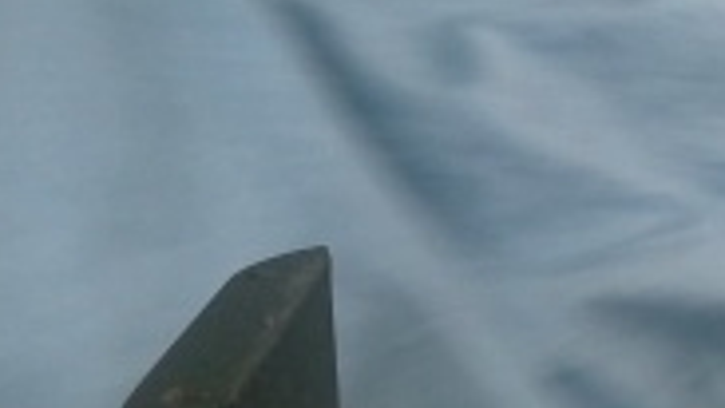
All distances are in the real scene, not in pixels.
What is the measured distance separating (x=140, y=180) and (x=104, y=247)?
18mm

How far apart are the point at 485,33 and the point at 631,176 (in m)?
0.054

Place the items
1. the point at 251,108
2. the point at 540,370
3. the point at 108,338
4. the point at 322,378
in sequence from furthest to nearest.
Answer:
the point at 251,108 → the point at 108,338 → the point at 540,370 → the point at 322,378

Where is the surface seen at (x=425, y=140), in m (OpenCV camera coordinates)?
(0.015, -0.014, 0.191)

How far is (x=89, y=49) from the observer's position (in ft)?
0.730

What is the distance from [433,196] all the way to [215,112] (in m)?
0.056

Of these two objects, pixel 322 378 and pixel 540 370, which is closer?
pixel 322 378

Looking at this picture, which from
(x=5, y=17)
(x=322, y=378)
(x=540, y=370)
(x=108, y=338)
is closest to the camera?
(x=322, y=378)

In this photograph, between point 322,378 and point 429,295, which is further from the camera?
point 429,295

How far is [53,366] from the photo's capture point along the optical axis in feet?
0.562

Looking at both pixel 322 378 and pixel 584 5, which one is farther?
pixel 584 5

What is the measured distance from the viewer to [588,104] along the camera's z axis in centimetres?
19.1

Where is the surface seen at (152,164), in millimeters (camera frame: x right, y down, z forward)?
(-44, -8, 198)

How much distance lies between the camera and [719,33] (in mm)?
201

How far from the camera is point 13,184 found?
0.199 m

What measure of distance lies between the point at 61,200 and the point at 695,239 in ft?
0.435

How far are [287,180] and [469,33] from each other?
0.190ft

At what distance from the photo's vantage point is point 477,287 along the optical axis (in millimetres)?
167

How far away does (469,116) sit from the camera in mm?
191

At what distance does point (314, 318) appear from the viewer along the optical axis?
0.096m

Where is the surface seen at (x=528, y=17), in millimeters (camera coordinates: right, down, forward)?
(41, -46, 211)

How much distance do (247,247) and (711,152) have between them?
10.0 cm

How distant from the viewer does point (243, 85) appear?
20.9 centimetres
